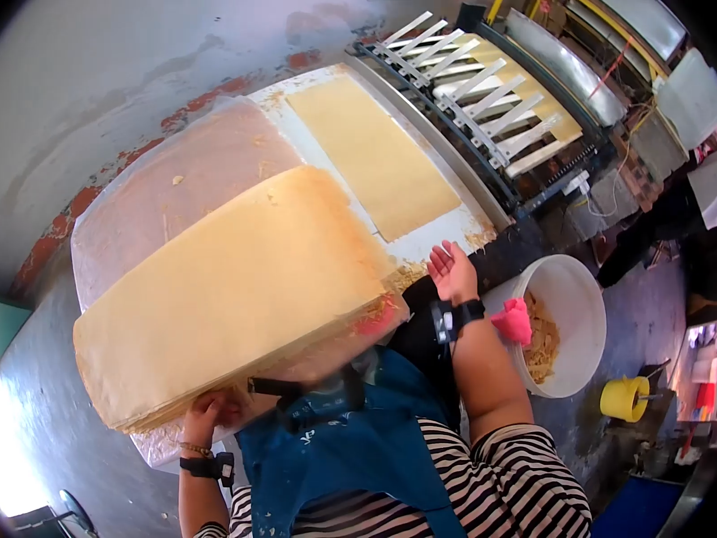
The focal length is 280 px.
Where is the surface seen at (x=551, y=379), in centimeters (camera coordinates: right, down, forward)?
(72.2, 40.2, 77.8)

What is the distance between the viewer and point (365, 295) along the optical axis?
43.7 centimetres

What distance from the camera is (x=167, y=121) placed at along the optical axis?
3.399 feet

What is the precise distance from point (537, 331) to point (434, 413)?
2.501ft

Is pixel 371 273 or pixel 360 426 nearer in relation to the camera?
pixel 360 426

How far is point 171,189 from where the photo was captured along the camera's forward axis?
56.8 cm

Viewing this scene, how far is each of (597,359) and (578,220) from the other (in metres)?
0.612

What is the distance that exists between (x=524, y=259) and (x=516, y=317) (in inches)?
27.48

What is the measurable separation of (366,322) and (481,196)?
51.2cm

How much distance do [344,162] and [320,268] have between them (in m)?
0.467

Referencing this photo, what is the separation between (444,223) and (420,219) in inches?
2.75

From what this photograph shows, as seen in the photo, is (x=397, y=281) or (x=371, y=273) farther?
(x=397, y=281)

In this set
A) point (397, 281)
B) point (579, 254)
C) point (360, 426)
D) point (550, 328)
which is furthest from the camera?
point (579, 254)

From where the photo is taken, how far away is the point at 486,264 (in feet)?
3.653

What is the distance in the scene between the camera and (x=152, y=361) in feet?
1.199

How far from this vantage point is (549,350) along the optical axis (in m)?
0.885

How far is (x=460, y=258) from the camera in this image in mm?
493

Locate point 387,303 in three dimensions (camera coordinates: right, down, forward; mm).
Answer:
(59, 69, 547)

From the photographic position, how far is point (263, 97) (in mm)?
846

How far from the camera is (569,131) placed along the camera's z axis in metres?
0.748

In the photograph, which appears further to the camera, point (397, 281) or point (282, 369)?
point (397, 281)

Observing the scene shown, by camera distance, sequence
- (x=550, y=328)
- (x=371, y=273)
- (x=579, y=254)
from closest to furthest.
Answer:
1. (x=371, y=273)
2. (x=550, y=328)
3. (x=579, y=254)

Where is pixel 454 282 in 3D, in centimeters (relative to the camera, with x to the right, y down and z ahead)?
(17.1, 2.5, 47.1)
